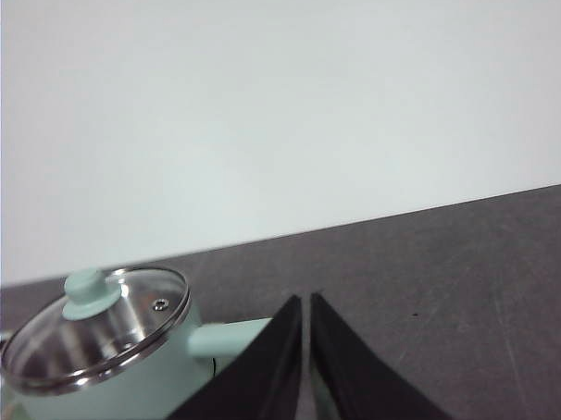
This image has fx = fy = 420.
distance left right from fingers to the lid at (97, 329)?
left by 7.5 inches

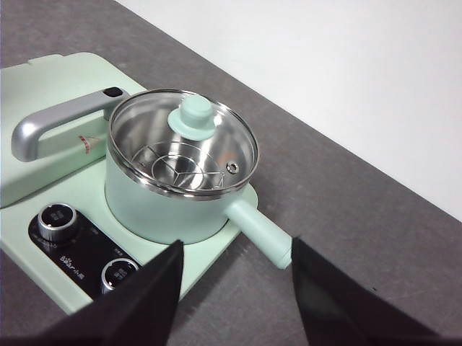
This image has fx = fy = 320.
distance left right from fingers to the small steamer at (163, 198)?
left by 2.6 inches

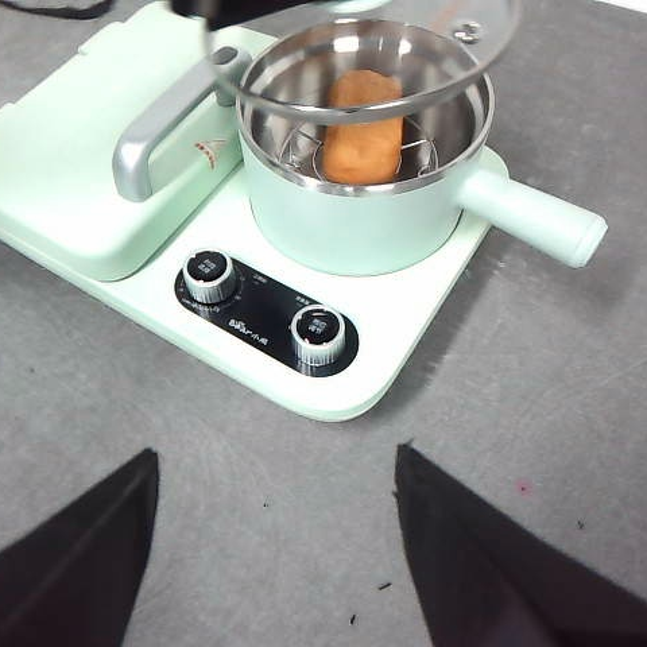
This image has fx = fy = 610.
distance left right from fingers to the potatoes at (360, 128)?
right by 2.0 inches

